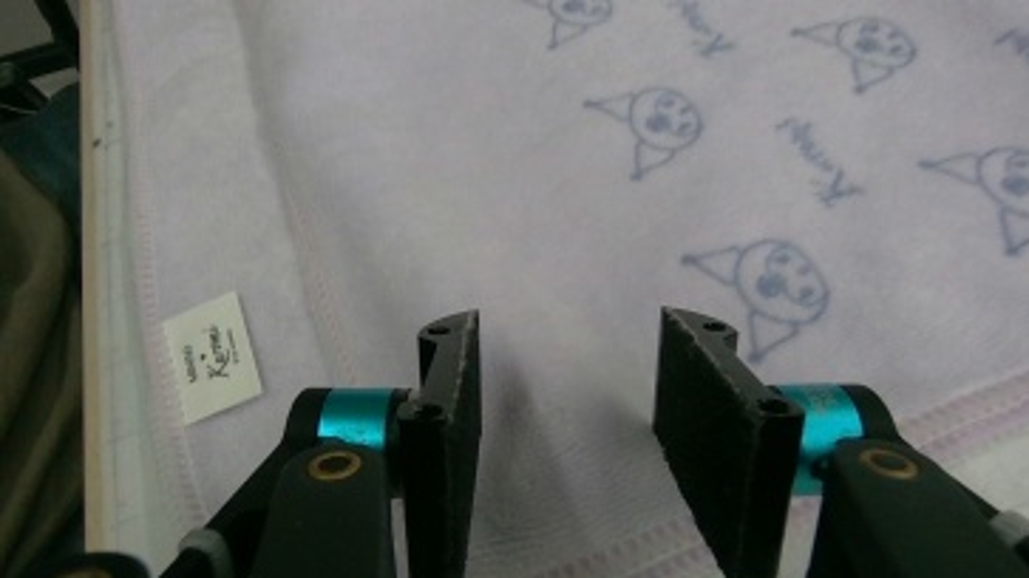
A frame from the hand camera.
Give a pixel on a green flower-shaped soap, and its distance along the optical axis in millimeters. No green flower-shaped soap in view
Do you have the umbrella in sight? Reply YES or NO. NO
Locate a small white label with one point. (216, 355)
